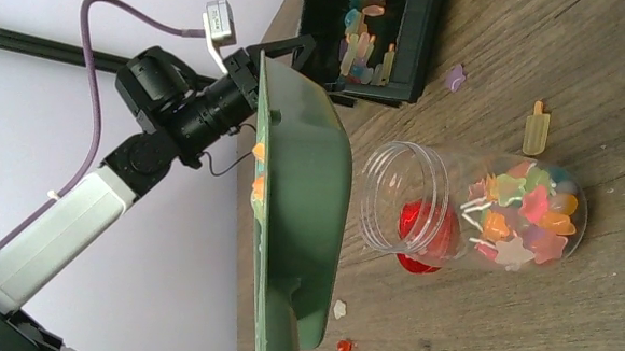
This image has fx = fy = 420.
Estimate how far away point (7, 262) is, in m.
0.418
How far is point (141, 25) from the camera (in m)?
0.843
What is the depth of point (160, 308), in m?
0.844
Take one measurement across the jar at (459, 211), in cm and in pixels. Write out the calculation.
Physical size: about 13.3 cm
Opposite edges: (362, 203), (585, 222)
Size in the image = sqrt((585 - 362)^2 + (222 - 203)^2) = 224 px
